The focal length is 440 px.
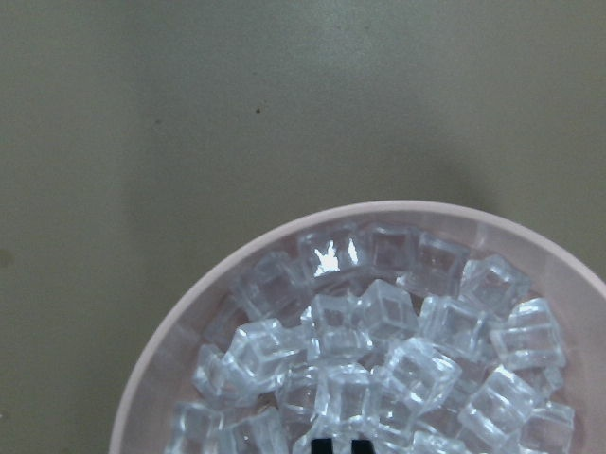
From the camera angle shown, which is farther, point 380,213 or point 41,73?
point 41,73

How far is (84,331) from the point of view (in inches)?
9.63

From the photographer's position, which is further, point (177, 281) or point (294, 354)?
point (177, 281)

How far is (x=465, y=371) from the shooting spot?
187 millimetres

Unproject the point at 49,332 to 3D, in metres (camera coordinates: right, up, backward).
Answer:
(-0.142, -0.060, -0.244)

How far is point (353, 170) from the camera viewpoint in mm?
242

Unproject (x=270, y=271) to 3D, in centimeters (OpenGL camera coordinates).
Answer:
(-1.4, -2.0, -18.4)

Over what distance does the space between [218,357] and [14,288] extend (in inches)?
5.34

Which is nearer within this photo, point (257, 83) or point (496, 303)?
point (496, 303)

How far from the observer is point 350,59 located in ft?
0.78

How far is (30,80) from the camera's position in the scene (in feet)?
0.78

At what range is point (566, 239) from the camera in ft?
0.81

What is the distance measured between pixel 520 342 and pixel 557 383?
2.7 centimetres

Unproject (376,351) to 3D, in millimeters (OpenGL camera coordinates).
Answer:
(31, -54, -187)

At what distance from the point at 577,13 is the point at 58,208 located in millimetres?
305

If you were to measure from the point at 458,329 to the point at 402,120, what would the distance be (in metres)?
0.12

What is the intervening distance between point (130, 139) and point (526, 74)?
221 mm

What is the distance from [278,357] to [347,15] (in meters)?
0.18

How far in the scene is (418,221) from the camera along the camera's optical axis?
0.597 feet

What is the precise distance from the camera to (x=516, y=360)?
0.614 feet

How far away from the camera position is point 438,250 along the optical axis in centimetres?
18.6
